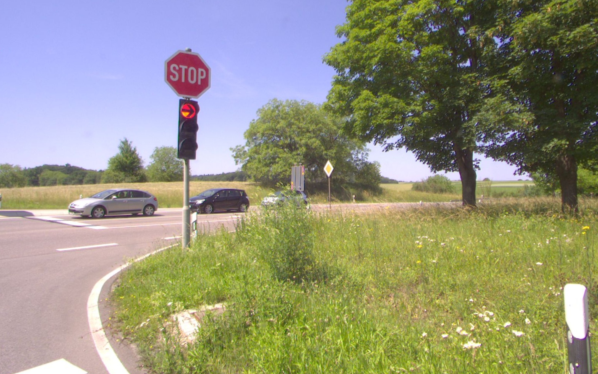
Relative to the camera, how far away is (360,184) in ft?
201

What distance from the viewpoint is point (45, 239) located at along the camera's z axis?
11838 millimetres

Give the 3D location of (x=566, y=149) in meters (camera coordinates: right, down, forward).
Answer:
(7.77, -1.05, 10.51)

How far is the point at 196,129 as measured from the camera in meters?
7.59

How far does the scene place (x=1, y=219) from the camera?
57.2ft

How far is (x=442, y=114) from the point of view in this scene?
13.6m

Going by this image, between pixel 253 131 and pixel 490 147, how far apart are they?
41.7m

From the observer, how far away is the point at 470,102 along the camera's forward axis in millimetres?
12711

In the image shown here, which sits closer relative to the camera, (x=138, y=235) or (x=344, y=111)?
(x=138, y=235)

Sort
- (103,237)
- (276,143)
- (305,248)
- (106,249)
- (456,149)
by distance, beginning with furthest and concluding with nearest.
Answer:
1. (276,143)
2. (456,149)
3. (103,237)
4. (106,249)
5. (305,248)

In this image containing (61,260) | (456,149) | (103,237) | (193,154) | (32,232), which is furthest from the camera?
(456,149)

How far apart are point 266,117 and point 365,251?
45041mm

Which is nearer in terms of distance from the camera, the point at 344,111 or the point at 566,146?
the point at 566,146

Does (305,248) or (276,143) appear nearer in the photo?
(305,248)

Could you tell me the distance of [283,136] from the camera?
49664 millimetres

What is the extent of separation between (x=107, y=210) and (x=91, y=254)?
1121 centimetres

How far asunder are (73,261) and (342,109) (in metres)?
11.1

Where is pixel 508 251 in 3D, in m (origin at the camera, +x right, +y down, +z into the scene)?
(3.48, 1.02, 6.03)

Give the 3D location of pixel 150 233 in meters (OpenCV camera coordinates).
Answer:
(-5.34, 1.60, 13.84)

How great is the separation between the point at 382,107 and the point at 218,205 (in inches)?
584

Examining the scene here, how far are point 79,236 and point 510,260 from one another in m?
12.6

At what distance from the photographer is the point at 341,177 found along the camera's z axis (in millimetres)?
59235

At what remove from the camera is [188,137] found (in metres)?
7.50
